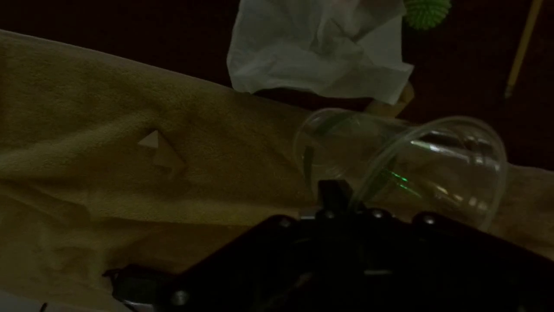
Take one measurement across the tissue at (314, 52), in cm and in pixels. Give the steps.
Actual span ~ 16.5 cm
Endpoints: (228, 52), (401, 52)
Span in the image = 401 - 228 = 173 px
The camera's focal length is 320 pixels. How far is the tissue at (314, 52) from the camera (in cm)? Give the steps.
Distance = focal length * actual span / span in the image = 320 * 16.5 / 173 = 30.5 cm
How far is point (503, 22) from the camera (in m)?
0.29
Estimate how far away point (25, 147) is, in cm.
42.2
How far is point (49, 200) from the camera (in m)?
0.48
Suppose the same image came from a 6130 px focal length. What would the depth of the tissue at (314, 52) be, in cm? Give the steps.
Distance = focal length * actual span / span in the image = 6130 * 16.5 / 173 = 584.7 cm
